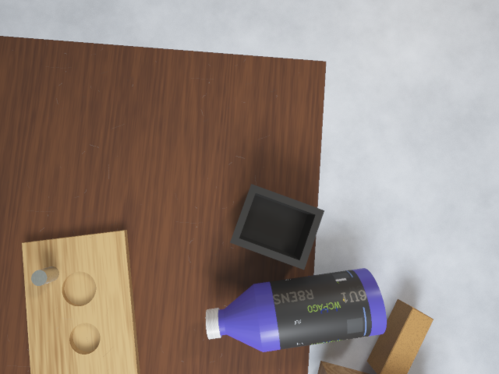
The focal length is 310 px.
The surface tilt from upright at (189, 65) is 90 degrees.
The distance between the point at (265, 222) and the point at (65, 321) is 26.2cm.
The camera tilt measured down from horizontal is 86 degrees.
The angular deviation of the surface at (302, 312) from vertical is 74 degrees.
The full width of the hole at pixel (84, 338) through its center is 3.6cm.
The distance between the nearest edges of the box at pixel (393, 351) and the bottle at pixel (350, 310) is 2.4cm.
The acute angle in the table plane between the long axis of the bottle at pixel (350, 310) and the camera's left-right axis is 8 degrees.
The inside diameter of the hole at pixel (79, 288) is 4.0cm.
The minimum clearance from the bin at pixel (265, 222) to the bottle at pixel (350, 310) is 1.2cm.
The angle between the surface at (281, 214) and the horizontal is 0 degrees.
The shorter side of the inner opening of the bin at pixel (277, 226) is 5.2cm.
